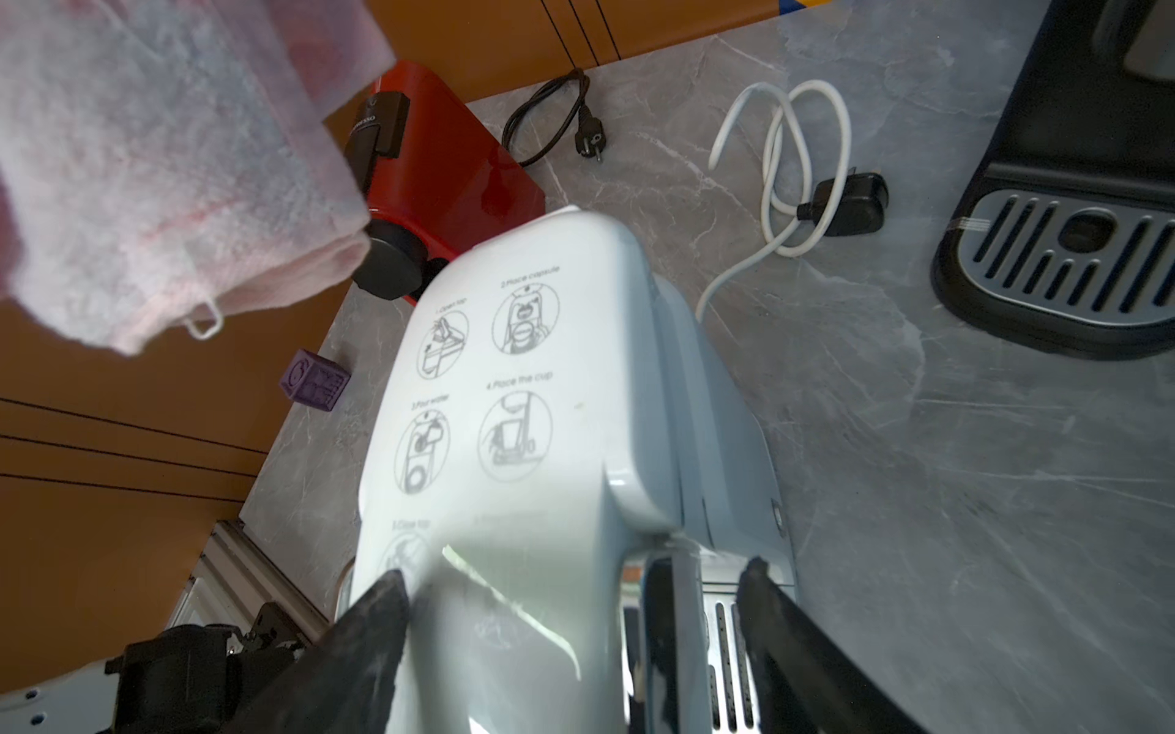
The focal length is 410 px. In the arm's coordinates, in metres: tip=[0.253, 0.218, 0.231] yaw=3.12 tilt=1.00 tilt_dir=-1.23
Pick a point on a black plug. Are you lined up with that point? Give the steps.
Black plug: at (858, 218)
Going straight down, the gripper lands at: (577, 593)
Offset right in the picture ≈ 0.122 m
Offset up in the picture ≈ 0.227 m
Picture right, in the arm's axes = (cos(yaw), sin(yaw)) = (cos(3.12), sin(3.12)) = (-1.000, 0.022)
Picture up, in the arm's axes = (-sin(yaw), cos(yaw)) = (-0.022, -1.000)
Move = offset right × picture right + offset up × picture up = 0.122 × (-1.000, 0.022) + 0.227 × (-0.022, -1.000) = (-0.127, -0.224) m
Goal = tip + move = (0.253, 0.218) + (-0.127, -0.224) = (0.126, -0.006) m
Length of the move = √((-0.127)² + (-0.224)²) = 0.257 m
Lined up (within 0.02 m)? 0.257 ≥ 0.02, so no
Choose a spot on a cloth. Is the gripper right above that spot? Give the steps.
Cloth: at (181, 202)
Going straight down, the gripper lands at: (577, 593)
Offset right in the picture ≈ -0.060 m
Offset up in the picture ≈ 0.072 m
Picture right, in the arm's axes = (cos(yaw), sin(yaw)) = (cos(3.12), sin(3.12)) = (-1.000, 0.022)
Picture up, in the arm's axes = (-sin(yaw), cos(yaw)) = (-0.022, -1.000)
Move = offset right × picture right + offset up × picture up = -0.060 × (-1.000, 0.022) + 0.072 × (-0.022, -1.000) = (0.058, -0.073) m
Goal = tip + move = (0.253, 0.218) + (0.058, -0.073) = (0.311, 0.145) m
Length of the move = √(0.058² + (-0.073)²) = 0.093 m
Lined up (within 0.02 m)? 0.093 ≥ 0.02, so no
